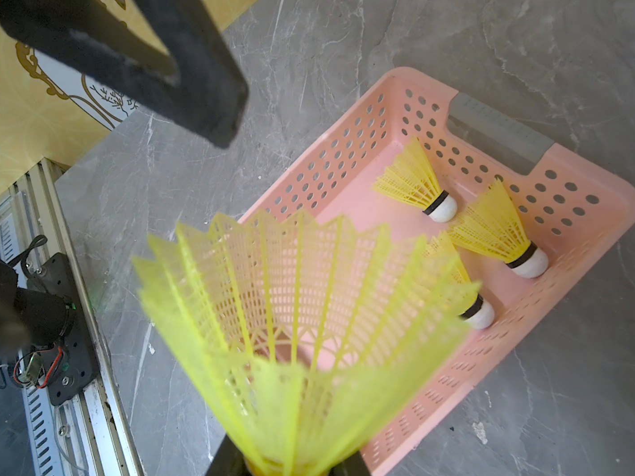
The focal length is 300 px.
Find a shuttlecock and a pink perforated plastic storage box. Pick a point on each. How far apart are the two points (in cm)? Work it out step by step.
Shuttlecock: at (408, 183), depth: about 28.5 cm
Pink perforated plastic storage box: at (580, 207), depth: about 22.8 cm
Difference in the image plane: about 11.2 cm
Depth difference = 28.5 - 22.8 = 5.7 cm
Total distance = sqrt(difference in the image plane^2 + depth difference^2) = sqrt(11.2^2 + 5.7^2) = 12.6 cm
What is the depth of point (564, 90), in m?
0.312
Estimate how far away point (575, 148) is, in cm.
29.3
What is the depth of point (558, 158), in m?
0.220
